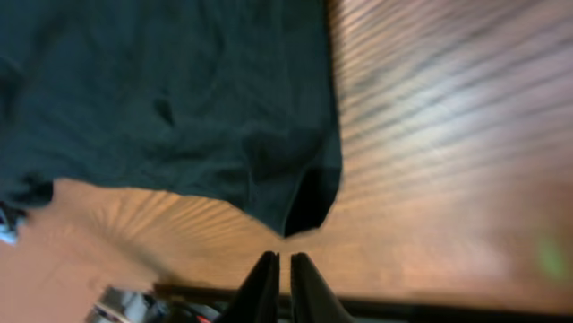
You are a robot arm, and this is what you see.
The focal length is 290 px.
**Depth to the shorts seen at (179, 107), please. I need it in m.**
0.165 m

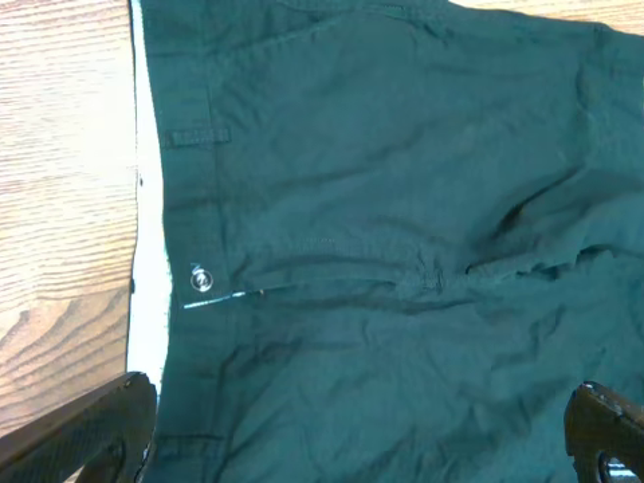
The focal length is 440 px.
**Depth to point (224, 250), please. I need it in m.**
0.339 m

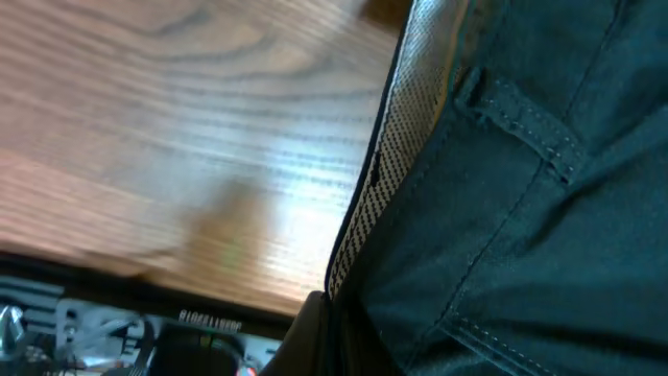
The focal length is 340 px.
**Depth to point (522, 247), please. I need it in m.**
0.209 m

